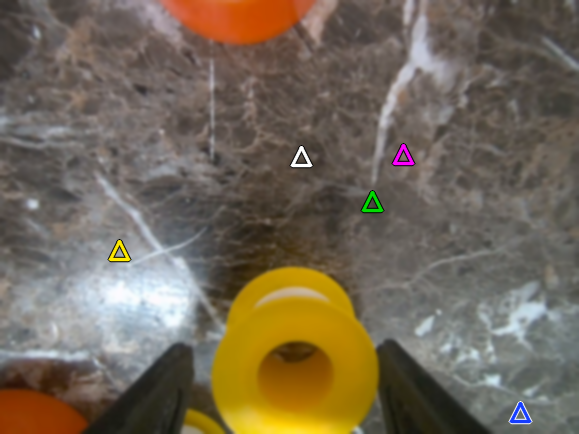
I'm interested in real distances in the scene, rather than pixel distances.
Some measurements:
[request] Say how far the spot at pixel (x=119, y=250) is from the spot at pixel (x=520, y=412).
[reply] About 8.2 inches, straight-line.
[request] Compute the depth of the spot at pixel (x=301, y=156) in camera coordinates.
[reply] Its depth is about 3.8 inches.
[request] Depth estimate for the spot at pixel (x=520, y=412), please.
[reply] The depth is 5.1 inches.
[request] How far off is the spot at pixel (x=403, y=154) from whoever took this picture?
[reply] Its depth is about 3.9 inches.
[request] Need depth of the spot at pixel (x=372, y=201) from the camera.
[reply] 4.0 inches, roughly.
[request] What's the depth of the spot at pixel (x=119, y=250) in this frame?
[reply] Looks like 3.8 inches.
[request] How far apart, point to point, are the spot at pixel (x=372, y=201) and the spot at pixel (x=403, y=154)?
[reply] roughly 0.8 inches
